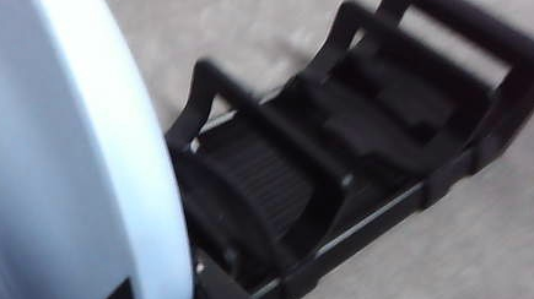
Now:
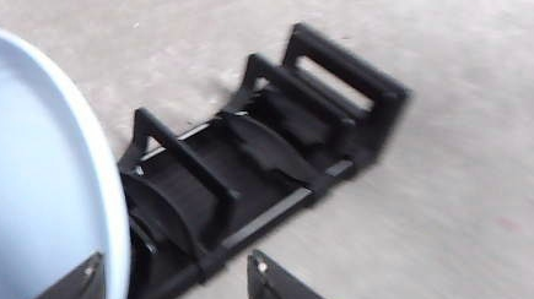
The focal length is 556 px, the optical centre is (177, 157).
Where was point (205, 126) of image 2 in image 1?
[275, 95]
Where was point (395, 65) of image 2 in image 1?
hidden
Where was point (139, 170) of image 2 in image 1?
[194, 146]
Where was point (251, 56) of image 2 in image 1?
[344, 5]
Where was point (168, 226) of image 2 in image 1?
[237, 222]
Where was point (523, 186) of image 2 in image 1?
out of view
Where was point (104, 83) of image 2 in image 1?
[145, 38]
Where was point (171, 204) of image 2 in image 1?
[241, 192]
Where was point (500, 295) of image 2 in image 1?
out of view
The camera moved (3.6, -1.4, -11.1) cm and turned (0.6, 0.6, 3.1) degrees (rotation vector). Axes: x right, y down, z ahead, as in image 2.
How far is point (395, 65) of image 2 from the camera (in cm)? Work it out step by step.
In image 1: hidden, so can't triangulate
Depth by eye ≈ 58.2 cm
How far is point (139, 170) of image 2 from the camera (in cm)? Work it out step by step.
In image 1: (194, 146)
Lens distortion: small
With the camera's turn undone = (194, 146) rotated by (-0.6, -0.6, -3.1) degrees = (188, 151)
Parallax in x = 188 - 139 = 49 px
Pixels from centre = 188 - 177 = 11 px
Depth = (focal length × move right - pixels from centre × move ahead) / parallax = (556 × 3.6 - 11 × (-11.1)) / 49 = (2001.6 - (-122.1)) / 49 = 2123.7 / 49 = 43.3 cm
